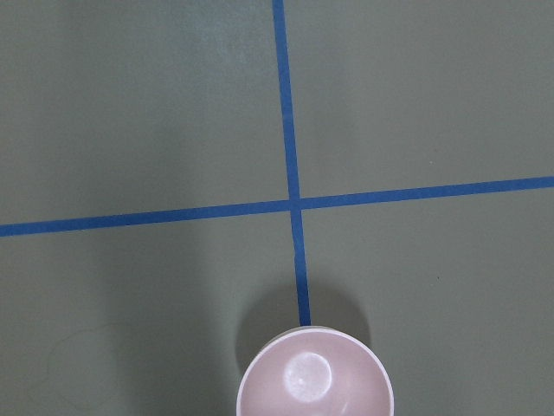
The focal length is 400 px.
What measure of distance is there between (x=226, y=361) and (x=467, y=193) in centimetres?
27.1

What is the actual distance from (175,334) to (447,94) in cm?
33.1

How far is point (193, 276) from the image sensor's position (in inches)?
14.09

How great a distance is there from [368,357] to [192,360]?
0.155 m

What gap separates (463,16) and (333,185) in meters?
0.200

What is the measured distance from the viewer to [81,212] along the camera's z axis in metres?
0.352

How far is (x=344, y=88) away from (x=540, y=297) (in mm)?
270

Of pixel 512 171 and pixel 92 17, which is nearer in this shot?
pixel 92 17

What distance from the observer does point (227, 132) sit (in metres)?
0.359

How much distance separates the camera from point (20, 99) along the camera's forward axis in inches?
13.70

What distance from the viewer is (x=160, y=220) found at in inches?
14.01

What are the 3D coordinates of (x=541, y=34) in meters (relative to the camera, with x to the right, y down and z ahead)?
(0.250, -0.163, 0.376)

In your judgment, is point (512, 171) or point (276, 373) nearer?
point (276, 373)

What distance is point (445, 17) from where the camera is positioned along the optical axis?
0.370 m

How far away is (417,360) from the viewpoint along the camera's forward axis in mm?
371

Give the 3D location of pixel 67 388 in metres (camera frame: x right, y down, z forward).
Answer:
(-0.186, 0.161, 0.352)

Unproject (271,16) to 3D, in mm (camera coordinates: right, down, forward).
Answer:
(-5, -171, 361)

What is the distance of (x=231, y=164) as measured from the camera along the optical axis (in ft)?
1.179

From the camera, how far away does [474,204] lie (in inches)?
14.67

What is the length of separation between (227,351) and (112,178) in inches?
7.28
